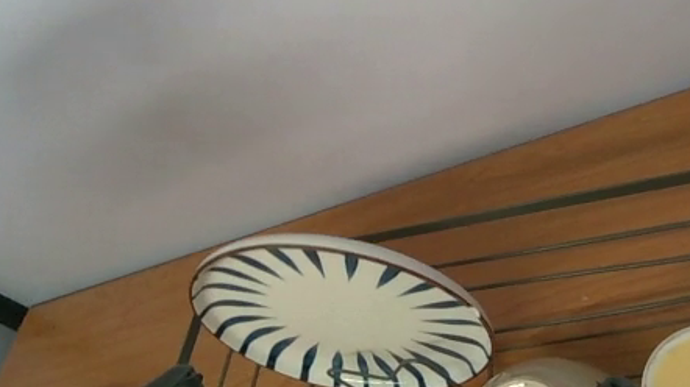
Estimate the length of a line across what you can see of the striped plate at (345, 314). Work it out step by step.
Physical size ≈ 19.3 cm
Edge pixels: (192, 287), (490, 339)
Size in pixels = sqrt((490 - 192)^2 + (339 - 287)^2) = 303 px
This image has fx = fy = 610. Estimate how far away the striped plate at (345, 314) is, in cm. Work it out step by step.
Depth = focal length * physical size / size in pixels = 610 * 19.3 / 303 = 38.9 cm
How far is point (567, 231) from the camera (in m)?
0.479
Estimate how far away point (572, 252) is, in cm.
46.6
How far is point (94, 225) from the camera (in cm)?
72.3
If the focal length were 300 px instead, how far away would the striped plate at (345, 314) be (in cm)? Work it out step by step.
Depth = focal length * physical size / size in pixels = 300 * 19.3 / 303 = 19.1 cm
